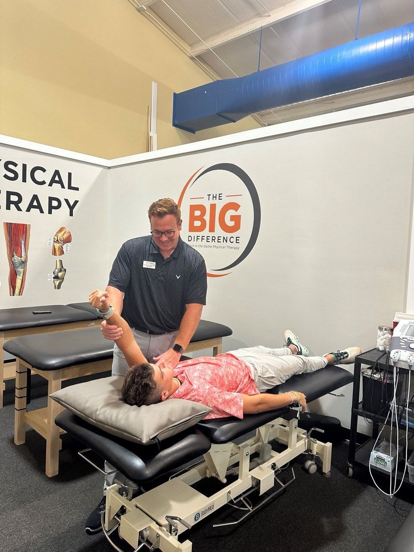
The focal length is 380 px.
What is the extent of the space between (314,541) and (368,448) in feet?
2.56

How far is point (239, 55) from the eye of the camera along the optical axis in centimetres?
543

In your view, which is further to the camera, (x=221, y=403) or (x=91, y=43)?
(x=91, y=43)

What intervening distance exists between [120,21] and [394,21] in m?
3.26

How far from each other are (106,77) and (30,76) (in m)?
0.98

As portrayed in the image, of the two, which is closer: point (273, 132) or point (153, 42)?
point (273, 132)

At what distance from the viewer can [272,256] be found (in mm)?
2779

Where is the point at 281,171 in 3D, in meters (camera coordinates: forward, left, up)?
(2.71, -0.54, 0.75)

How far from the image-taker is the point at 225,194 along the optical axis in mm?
3055

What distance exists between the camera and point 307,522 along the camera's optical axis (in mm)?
1608

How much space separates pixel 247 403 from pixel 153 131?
449 centimetres

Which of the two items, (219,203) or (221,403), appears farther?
(219,203)

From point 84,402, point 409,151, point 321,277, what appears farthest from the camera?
point 321,277

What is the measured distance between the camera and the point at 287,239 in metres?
2.70

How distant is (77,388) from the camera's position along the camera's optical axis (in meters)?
1.50

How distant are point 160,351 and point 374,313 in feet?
4.37

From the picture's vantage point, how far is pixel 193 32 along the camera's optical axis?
5.26 metres

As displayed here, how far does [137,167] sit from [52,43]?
180 cm

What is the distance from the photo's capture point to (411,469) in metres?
1.83

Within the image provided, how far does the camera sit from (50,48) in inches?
161

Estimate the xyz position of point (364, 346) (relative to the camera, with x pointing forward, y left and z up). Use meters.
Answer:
(2.36, -0.99, -0.44)

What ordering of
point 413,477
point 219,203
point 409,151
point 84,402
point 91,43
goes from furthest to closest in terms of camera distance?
point 91,43
point 219,203
point 409,151
point 413,477
point 84,402

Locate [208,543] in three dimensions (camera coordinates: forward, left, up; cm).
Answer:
(147, 0, -105)
